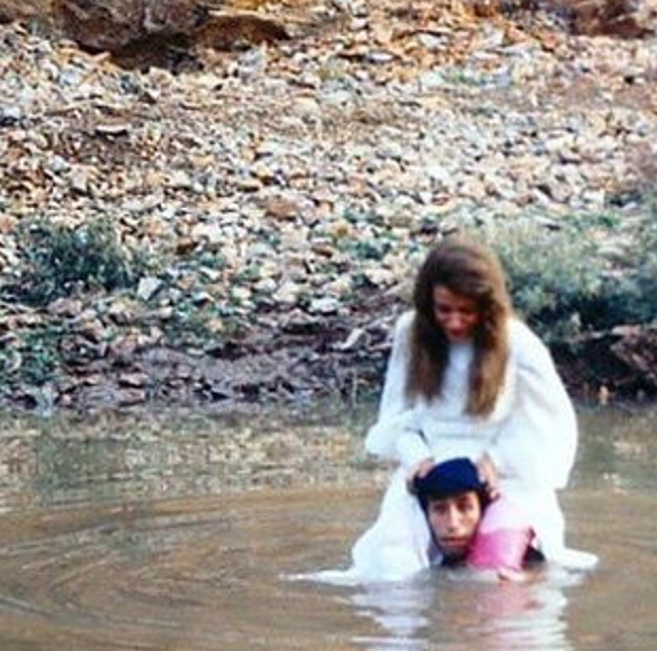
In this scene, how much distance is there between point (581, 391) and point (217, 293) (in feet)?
6.97

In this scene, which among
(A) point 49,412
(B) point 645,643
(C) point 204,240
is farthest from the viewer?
(C) point 204,240

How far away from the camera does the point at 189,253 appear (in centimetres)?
1133

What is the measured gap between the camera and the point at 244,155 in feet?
42.0

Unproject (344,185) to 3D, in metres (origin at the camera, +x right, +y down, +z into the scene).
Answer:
(0.10, -0.86, 12.26)

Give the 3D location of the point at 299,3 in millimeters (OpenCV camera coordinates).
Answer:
(-229, -2552, 15646)

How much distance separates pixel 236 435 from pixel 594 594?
12.5 ft

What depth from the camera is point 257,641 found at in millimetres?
4783

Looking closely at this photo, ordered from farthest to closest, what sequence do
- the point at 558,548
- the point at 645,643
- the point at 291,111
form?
the point at 291,111
the point at 558,548
the point at 645,643

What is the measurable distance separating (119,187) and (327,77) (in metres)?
2.85

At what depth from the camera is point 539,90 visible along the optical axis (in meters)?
14.5

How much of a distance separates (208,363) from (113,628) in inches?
205

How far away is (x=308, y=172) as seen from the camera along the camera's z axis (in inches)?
492

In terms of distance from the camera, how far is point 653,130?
13.7m

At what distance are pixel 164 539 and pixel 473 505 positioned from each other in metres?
1.23

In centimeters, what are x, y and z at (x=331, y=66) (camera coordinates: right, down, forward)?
(2, -194, 1484)

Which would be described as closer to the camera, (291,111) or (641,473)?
(641,473)

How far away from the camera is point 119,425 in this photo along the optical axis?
923 cm

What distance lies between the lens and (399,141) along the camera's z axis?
1329cm

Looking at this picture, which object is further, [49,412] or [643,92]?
[643,92]

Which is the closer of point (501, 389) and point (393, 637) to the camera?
point (393, 637)

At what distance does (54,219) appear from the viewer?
11732 millimetres

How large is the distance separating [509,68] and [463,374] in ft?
31.0
